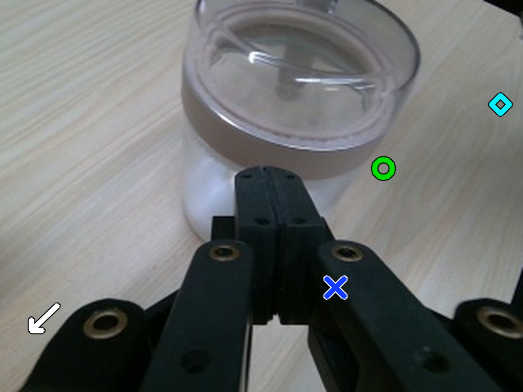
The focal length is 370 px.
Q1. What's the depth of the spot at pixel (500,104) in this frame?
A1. 30.3 centimeters

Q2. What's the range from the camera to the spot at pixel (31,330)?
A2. 15.2 centimeters

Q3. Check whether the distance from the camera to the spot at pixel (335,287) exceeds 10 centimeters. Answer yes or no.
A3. No

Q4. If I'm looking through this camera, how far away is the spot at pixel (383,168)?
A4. 24.2 centimeters

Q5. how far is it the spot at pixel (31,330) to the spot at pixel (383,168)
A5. 21.5 centimeters

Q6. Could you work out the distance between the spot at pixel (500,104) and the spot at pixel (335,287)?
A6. 30.9 centimeters

